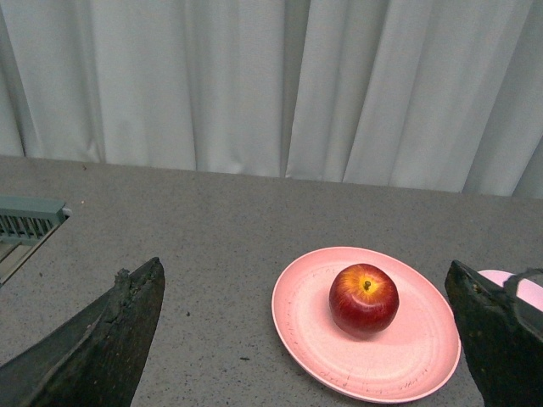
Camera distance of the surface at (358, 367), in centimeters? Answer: Looks like 37.6 centimeters.
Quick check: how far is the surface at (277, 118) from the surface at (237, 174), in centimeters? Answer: 15.8 centimeters
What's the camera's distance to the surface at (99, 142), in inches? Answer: 30.1 inches, roughly.
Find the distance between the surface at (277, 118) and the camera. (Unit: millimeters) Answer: Around 684 millimeters.
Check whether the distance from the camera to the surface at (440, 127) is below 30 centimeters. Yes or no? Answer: no
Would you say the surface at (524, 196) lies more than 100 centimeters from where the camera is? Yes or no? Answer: no
